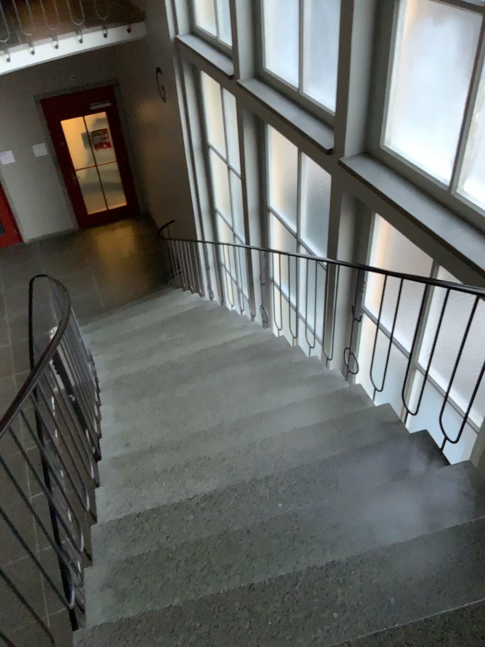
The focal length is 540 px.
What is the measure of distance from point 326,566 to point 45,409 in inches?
45.0

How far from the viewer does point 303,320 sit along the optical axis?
4535mm

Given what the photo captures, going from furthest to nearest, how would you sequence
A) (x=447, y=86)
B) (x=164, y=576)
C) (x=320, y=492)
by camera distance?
(x=447, y=86), (x=320, y=492), (x=164, y=576)

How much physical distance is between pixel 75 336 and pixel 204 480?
1178mm

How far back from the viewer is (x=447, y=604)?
165 cm

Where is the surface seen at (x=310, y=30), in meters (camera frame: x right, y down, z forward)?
(0.46, -1.90, 3.58)

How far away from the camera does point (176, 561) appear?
6.68ft

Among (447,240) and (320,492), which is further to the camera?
(447,240)

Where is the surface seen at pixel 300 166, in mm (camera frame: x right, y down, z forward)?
(528, -1335, 4805)

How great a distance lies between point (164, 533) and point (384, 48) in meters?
2.65

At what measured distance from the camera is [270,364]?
4098mm

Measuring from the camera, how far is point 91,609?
1.82 m

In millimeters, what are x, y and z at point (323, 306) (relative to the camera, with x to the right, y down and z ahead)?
(563, -74, 3701)

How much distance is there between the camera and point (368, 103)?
3102mm

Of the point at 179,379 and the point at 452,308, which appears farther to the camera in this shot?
the point at 179,379

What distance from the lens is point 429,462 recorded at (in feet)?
7.89

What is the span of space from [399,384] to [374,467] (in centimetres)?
61

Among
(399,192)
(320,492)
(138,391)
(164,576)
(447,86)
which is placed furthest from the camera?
(138,391)

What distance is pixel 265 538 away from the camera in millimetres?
2082

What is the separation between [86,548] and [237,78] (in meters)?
3.89

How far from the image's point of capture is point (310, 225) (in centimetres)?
465

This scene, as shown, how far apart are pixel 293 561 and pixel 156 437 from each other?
4.62ft

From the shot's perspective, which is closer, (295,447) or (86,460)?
(86,460)
